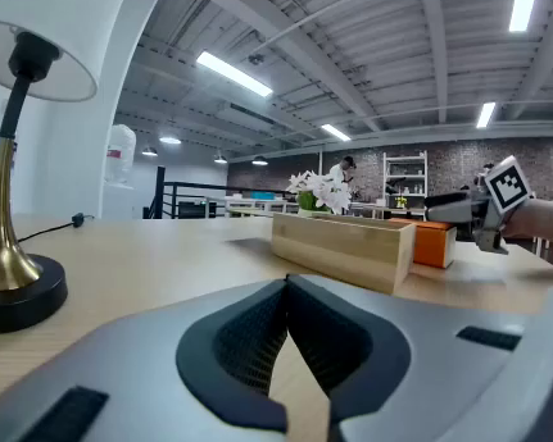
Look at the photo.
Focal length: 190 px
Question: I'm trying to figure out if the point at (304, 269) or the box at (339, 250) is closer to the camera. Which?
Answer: The box at (339, 250), it seems.

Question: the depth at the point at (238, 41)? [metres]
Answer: The point at (238, 41) sits about 1.847 metres away.

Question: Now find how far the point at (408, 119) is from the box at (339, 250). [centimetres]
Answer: It's about 501.9 centimetres.

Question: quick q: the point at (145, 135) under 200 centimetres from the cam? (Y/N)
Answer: N

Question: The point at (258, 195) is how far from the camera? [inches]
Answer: Estimated at 140.2 inches.

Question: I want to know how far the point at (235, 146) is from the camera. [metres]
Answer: Approximately 4.965 metres.

